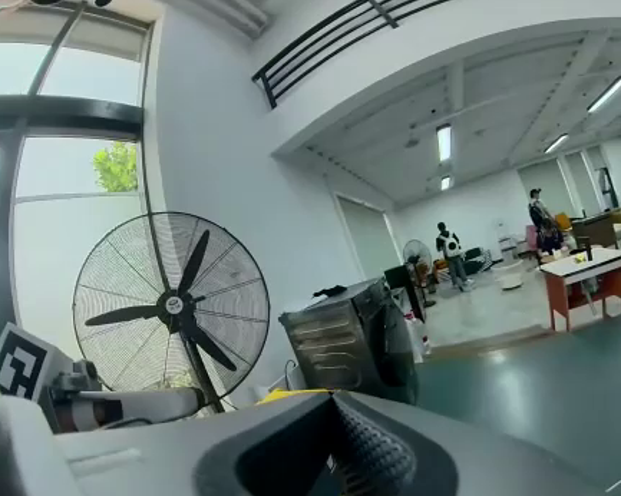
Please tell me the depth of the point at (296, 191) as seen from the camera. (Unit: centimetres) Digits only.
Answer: 246.1
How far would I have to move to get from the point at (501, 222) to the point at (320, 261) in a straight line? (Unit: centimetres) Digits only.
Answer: 602.0
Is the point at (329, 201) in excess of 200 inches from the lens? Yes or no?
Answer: No
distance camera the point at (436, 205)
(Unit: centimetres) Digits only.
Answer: 602.2
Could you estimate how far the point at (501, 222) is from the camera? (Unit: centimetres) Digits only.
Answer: 495.2
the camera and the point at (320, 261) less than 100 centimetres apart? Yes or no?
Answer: No
